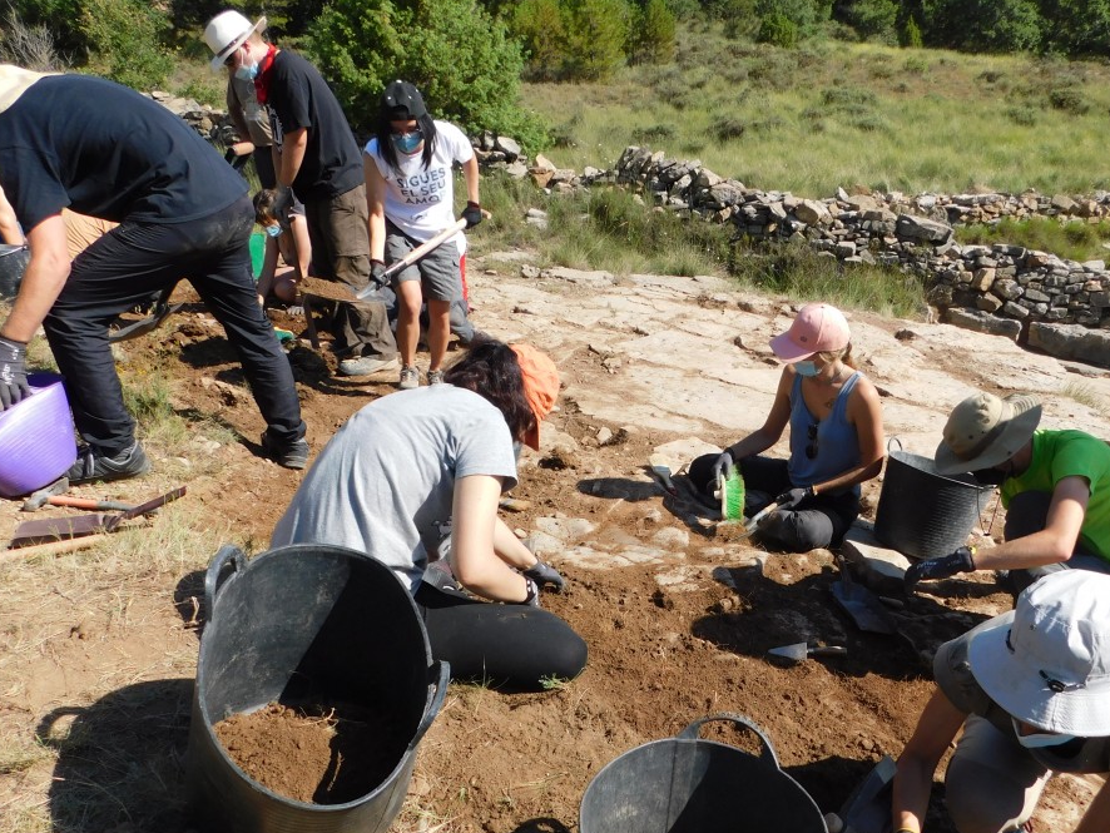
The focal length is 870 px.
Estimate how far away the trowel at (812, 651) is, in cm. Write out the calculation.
Opposite edges: (771, 658), (842, 645)
Physical size ≈ 26.0 cm
Size in pixels = √((842 - 771)² + (658 - 645)²) = 72 px
Distance = focal length × physical size / size in pixels = 870 × 26.0 / 72 = 314.2 cm
